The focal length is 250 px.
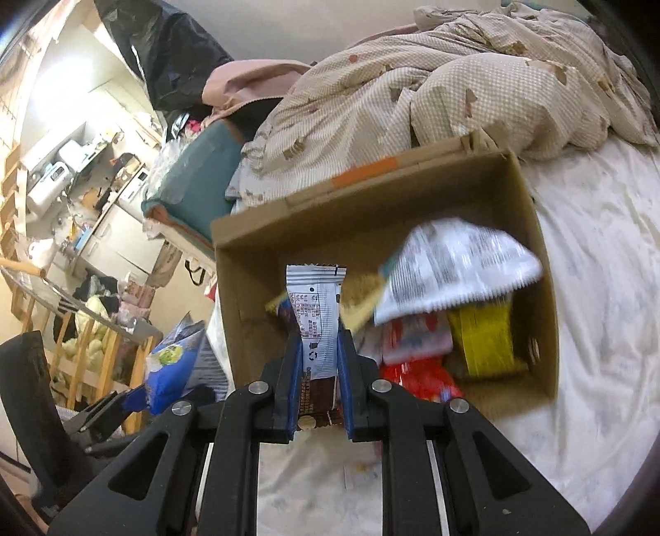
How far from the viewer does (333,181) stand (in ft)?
1.174

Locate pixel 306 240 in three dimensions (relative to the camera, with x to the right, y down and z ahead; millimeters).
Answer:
(-14, -37, 276)

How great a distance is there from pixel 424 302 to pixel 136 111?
11.690ft

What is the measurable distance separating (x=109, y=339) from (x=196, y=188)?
1462mm

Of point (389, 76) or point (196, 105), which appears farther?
point (196, 105)

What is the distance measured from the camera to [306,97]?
518 mm

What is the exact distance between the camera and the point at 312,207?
19.6cm

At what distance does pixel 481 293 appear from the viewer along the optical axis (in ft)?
0.438

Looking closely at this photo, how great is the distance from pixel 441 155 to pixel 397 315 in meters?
0.255

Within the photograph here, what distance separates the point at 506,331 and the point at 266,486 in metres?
0.322

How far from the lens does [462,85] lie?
0.823 feet

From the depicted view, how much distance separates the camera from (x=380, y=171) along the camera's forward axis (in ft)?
1.069

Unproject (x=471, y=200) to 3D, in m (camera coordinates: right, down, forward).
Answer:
(0.149, -0.072, 0.211)

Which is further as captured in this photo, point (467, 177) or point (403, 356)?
point (403, 356)

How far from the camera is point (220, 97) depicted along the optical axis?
684 millimetres

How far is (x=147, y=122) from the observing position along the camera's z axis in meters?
2.128

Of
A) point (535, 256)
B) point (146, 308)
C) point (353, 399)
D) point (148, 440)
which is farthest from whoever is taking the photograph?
point (146, 308)
